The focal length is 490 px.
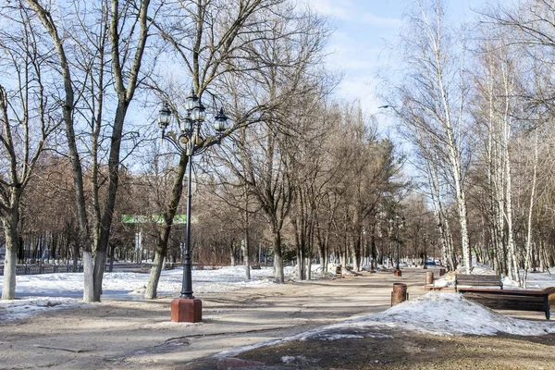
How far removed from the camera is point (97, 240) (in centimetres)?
1443

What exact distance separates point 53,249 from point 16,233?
148ft

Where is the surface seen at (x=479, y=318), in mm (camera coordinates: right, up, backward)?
(3942, -2607, -9547)

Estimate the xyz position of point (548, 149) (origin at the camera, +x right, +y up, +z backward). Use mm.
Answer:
(8170, 1075, -14781)

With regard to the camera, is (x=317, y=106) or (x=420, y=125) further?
(x=317, y=106)

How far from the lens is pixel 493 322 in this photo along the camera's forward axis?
9.53 m

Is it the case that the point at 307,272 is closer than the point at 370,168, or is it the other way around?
the point at 307,272

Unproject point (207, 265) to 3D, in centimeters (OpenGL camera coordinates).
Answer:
(-739, -856, -5178)

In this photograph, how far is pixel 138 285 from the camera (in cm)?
2486

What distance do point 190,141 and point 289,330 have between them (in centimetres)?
557

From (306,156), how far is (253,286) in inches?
303

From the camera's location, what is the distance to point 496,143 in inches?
944

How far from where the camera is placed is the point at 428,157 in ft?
87.7

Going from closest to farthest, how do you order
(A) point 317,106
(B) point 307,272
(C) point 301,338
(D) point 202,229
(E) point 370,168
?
1. (C) point 301,338
2. (A) point 317,106
3. (B) point 307,272
4. (E) point 370,168
5. (D) point 202,229

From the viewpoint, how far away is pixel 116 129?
14.8 meters

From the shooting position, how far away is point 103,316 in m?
11.9

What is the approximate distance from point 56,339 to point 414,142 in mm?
20414

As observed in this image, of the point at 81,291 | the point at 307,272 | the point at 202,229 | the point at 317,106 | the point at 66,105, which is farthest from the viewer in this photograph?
the point at 202,229

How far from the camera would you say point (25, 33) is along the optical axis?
1475cm

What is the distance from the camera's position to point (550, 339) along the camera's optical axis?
28.9ft

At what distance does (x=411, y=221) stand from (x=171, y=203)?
6413cm

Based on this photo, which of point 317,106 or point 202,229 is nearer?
point 317,106

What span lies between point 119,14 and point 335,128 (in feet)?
63.4
